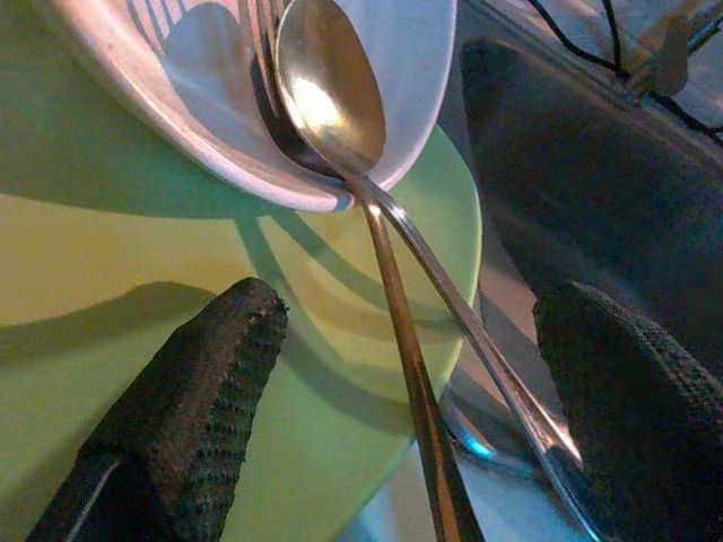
Depth-wise, of the fork @ x=266, y=46 and the spot at pixel x=97, y=197, the nearer is the spot at pixel x=97, y=197.
From the lens, the spot at pixel x=121, y=261 is about 0.100 m away.
From the lens, the spot at pixel x=480, y=473 is about 0.123 m away.
As the crow flies, the spot at pixel x=394, y=17 to the fork @ x=266, y=46 is 0.060 m.
